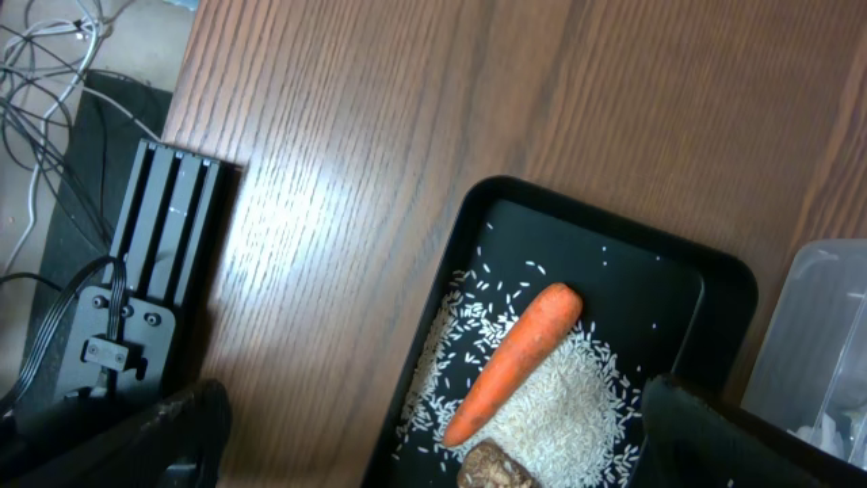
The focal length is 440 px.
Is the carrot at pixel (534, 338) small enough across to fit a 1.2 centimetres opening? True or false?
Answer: False.
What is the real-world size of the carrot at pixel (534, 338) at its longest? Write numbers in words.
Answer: Fourteen centimetres.
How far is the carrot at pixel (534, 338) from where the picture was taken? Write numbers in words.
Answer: Twenty-eight centimetres.
